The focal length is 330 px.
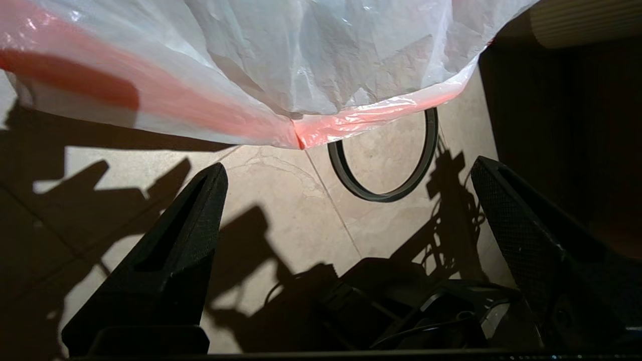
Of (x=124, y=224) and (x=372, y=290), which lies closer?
(x=124, y=224)

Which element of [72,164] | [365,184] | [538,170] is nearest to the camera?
[72,164]

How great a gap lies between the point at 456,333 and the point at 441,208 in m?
0.384

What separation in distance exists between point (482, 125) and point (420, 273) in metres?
0.374

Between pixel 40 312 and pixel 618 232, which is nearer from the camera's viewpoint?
pixel 40 312

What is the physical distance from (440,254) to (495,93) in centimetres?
40.6

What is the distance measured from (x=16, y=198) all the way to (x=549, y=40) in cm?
87.7

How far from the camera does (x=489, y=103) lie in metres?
0.771

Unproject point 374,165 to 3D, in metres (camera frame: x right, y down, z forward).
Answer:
(0.100, -0.033, 0.589)

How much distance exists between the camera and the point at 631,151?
0.919 metres

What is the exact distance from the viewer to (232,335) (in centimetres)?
48.3

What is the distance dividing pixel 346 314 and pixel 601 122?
0.984 m

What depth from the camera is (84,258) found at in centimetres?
36.5

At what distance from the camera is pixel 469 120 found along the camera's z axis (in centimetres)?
73.2

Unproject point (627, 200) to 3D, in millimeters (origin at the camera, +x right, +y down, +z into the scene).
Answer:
(956, 53, 1002)

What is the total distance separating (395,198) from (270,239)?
259 mm

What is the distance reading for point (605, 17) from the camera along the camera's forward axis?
1.850 feet

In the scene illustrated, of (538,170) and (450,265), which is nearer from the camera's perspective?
(450,265)

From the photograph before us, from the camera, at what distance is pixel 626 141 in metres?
0.916

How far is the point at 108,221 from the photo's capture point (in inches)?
14.66

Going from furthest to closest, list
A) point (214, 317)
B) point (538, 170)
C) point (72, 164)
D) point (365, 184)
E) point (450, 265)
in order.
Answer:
point (538, 170) > point (450, 265) > point (365, 184) > point (214, 317) > point (72, 164)

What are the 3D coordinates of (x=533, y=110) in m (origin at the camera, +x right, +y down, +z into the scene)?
(0.597, -0.204, 0.900)

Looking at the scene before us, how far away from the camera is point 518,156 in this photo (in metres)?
0.883
